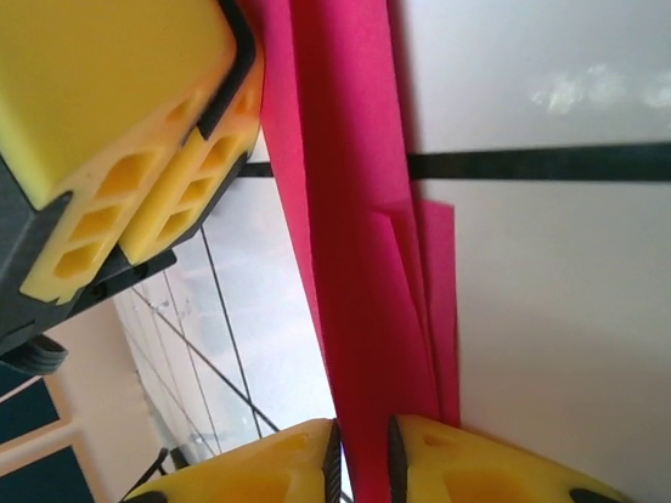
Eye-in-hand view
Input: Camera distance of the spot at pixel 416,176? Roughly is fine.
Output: ~8 cm
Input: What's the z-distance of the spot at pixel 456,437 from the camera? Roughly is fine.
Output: ~8 cm
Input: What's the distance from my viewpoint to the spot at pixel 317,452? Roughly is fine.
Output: ~7 cm
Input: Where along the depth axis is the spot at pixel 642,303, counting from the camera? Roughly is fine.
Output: ~5 cm
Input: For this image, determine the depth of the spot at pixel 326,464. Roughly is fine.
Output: ~7 cm
